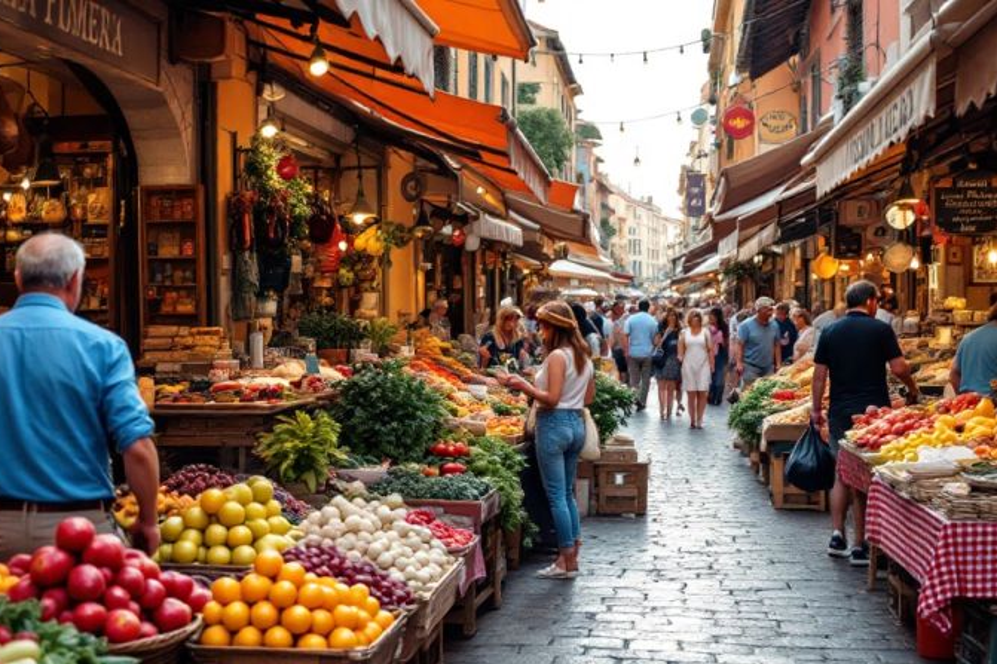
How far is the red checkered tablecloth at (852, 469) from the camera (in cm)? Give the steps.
Endpoints: (852, 448), (852, 492)
True span ≈ 31.9 cm
Span in the image = 492 - 448 = 44 px
Focal length ≈ 1280 px
Depth = focal length · true span / span in the image = 1280 · 31.9 / 44 = 928.0 cm
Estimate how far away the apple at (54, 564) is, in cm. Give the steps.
Endpoints: (29, 563), (74, 563)
True span ≈ 13.7 cm
Span in the image = 74 - 29 = 45 px
Depth = focal length · true span / span in the image = 1280 · 13.7 / 45 = 389.7 cm
